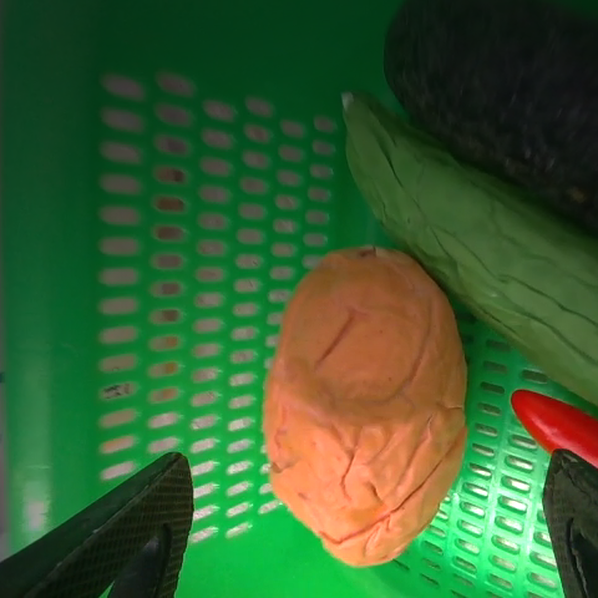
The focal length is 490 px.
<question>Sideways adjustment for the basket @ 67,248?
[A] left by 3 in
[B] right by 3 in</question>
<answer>[A]</answer>
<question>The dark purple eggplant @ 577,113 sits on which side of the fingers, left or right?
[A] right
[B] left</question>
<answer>[A]</answer>
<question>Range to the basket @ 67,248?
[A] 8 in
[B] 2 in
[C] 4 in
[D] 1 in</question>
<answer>[C]</answer>
